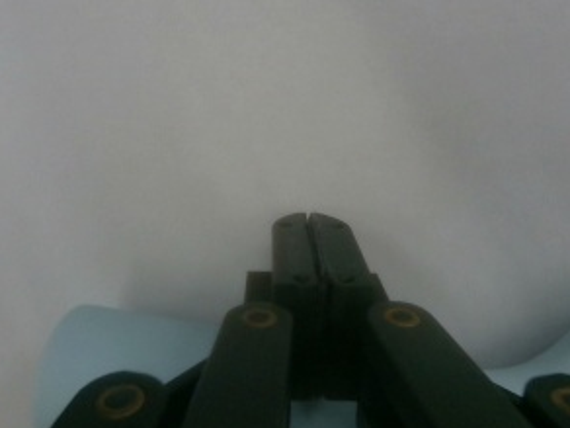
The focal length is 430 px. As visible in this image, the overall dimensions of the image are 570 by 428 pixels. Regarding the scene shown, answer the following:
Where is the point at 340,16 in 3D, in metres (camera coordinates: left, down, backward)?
(-0.017, -0.059, -0.128)

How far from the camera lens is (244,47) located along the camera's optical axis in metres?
0.129

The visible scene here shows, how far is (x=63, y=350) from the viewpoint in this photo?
0.101 metres

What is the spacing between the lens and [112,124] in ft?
0.425

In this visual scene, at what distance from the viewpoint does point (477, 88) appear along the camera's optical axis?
12.4 centimetres

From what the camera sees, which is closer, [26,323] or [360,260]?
[360,260]

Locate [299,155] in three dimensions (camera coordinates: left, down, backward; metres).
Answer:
(-0.004, -0.015, -0.106)

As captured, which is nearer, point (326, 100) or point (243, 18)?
point (326, 100)

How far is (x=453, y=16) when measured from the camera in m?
0.125

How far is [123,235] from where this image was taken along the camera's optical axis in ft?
0.369

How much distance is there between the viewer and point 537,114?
122 mm

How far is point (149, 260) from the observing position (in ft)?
0.366

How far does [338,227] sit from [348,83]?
0.037 metres

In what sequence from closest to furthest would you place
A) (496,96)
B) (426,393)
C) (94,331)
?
1. (426,393)
2. (94,331)
3. (496,96)

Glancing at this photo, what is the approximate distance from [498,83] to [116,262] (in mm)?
118

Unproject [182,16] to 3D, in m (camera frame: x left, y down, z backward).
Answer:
(0.032, -0.061, -0.131)

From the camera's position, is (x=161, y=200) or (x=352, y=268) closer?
(x=352, y=268)

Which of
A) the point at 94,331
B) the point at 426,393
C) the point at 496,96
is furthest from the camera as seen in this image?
the point at 496,96

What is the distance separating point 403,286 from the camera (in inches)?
3.97

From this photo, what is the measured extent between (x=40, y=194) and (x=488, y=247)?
11.7 cm

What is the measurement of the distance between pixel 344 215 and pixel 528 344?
0.164 feet

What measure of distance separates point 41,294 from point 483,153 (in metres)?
0.127

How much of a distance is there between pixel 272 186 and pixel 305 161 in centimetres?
1.0
